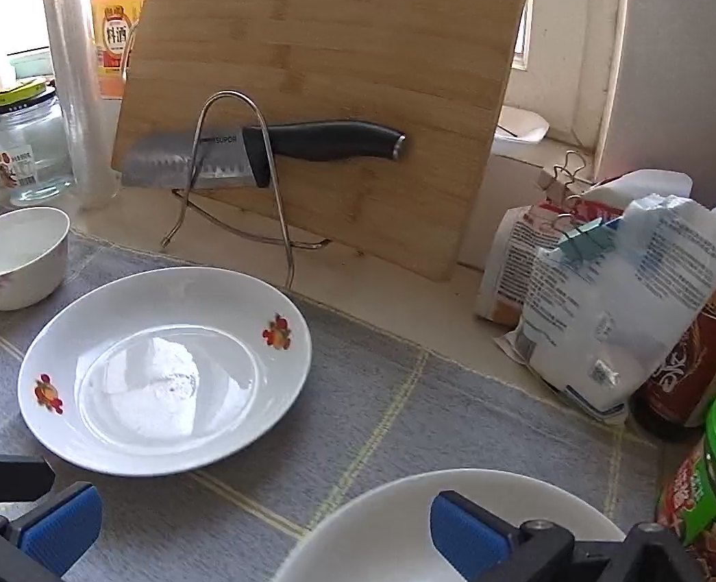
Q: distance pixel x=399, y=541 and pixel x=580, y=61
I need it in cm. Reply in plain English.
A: Straight line: 42.3 centimetres.
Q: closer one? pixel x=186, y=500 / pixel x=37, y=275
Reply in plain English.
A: Pixel x=186, y=500 is the nearer one.
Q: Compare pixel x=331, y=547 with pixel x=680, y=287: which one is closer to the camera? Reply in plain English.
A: It's pixel x=331, y=547.
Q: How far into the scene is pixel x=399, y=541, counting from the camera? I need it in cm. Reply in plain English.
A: Depth: 21.9 centimetres.
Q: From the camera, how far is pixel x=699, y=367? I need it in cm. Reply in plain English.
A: 26.0 centimetres.
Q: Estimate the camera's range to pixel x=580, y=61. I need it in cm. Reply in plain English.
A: 40.4 centimetres, roughly.
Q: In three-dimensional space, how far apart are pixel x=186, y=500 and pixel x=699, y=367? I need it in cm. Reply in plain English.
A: About 30.9 centimetres, straight-line.
